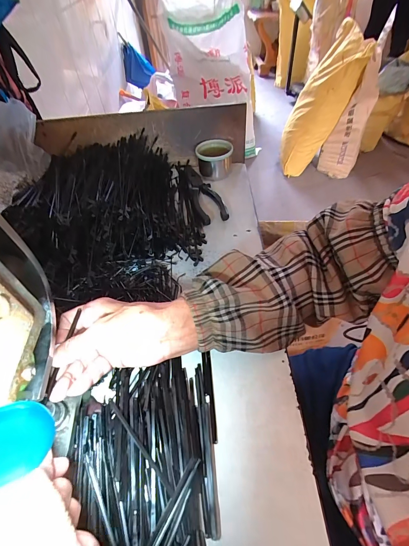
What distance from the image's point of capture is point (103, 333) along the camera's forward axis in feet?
0.879

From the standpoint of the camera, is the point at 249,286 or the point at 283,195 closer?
the point at 249,286

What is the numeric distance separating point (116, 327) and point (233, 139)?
18.04 inches

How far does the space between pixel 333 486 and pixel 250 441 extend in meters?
0.139

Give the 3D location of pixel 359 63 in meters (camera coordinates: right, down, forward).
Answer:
(0.774, -1.048, 1.429)

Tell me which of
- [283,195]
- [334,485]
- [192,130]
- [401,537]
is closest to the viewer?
[401,537]

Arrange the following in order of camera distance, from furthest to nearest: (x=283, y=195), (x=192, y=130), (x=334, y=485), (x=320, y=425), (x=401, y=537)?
1. (x=283, y=195)
2. (x=192, y=130)
3. (x=320, y=425)
4. (x=334, y=485)
5. (x=401, y=537)

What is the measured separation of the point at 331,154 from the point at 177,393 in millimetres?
1941

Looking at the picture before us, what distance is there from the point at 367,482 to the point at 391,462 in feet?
0.099

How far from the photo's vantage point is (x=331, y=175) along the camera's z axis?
73.88 inches

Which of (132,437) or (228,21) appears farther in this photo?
(228,21)

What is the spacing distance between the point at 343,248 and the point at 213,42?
6.931ft

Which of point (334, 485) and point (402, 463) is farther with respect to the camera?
point (334, 485)

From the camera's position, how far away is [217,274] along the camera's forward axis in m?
0.313

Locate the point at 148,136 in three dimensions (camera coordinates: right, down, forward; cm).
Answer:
(-11.2, -27.1, 56.8)

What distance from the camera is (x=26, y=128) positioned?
521 mm

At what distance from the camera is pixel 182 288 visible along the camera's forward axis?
399 millimetres

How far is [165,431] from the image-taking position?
10.61 inches

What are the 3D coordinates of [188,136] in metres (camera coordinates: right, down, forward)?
(-0.032, -0.272, 0.568)

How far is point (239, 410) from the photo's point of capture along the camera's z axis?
11.36 inches

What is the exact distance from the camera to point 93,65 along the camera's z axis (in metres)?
1.886

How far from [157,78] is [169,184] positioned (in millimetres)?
1772

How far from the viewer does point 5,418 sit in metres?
0.103
